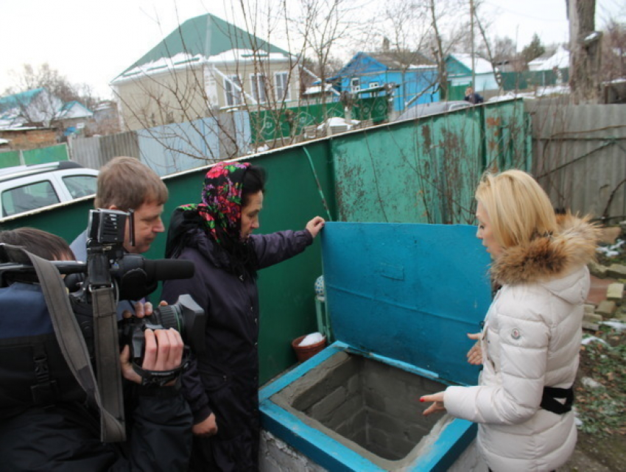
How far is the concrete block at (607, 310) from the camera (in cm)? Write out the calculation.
Opposite edges: (596, 308), (616, 308)
Real size ≈ 20.1 cm
Size in the image = 616 - 596 = 20 px
Focal length ≈ 440 px
Distance from the camera = focal length * real size / size in the image = 440 * 20.1 / 20 = 442.2 cm
